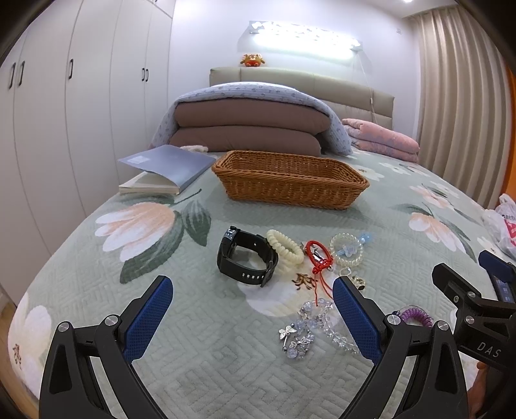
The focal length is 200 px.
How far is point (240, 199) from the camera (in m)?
0.361
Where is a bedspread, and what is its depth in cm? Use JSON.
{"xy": [213, 358], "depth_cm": 12.9}
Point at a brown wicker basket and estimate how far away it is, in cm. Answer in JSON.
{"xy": [291, 179], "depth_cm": 30.4}
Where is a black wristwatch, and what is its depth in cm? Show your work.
Location: (235, 238)
Edge pixels: (219, 247), (274, 267)
Size in pixels = √((274 - 219)² + (267 - 247)²) = 59 px
Physical size ≈ 5.9 cm
Distance = focal length · physical size / size in pixels = 200 · 5.9 / 59 = 20.0 cm
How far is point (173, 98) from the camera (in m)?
1.672
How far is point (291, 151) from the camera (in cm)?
73.8
